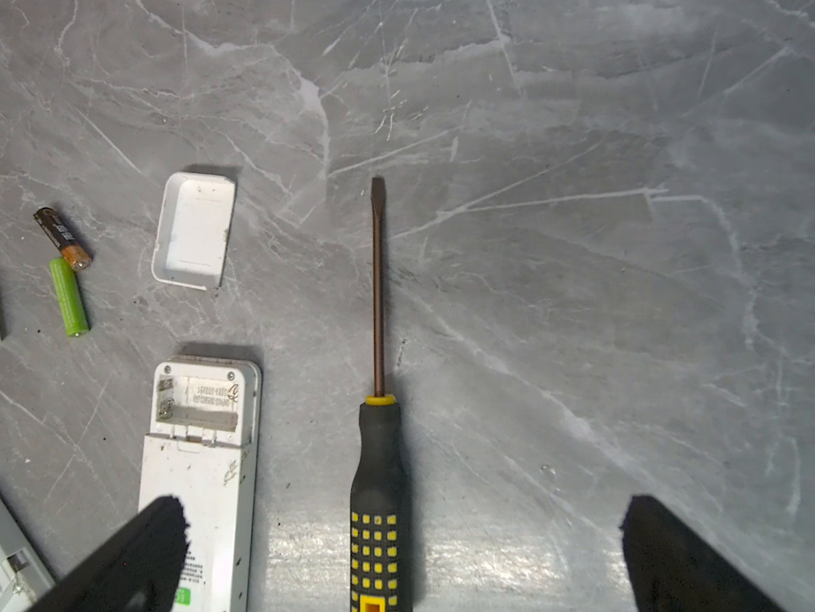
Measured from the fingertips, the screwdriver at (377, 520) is 10.1 cm away.
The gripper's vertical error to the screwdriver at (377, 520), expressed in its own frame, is 8.3 cm down.
